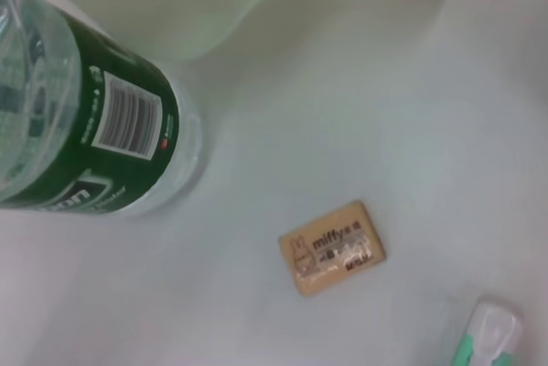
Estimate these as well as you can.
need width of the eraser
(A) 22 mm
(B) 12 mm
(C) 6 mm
A
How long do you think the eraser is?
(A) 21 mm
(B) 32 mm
B
